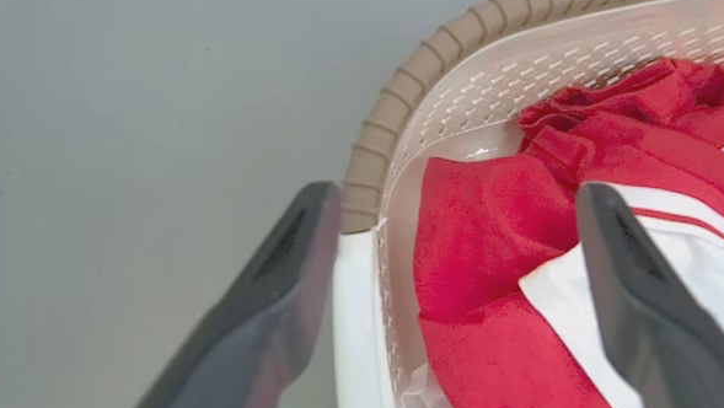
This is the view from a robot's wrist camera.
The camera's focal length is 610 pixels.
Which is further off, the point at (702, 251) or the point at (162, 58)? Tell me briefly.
I'd go with the point at (162, 58).
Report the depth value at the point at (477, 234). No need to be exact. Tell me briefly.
About 8 inches from the camera.
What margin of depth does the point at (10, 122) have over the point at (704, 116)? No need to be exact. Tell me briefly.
Something like 2 inches.
